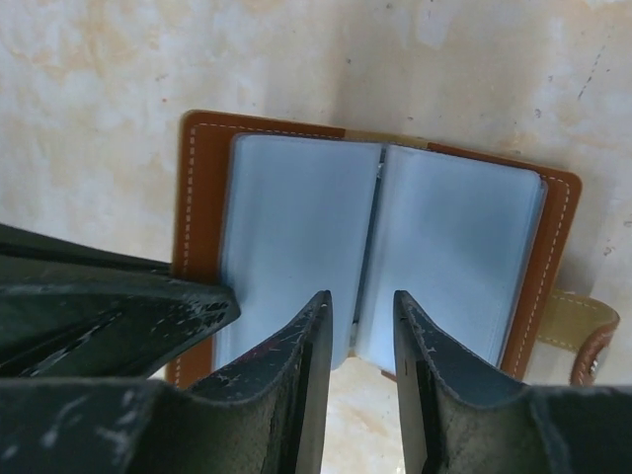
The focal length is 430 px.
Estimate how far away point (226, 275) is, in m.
0.144
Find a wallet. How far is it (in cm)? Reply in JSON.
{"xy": [363, 214], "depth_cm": 16.3}
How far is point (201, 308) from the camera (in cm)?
13.7
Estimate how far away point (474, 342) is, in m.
0.157
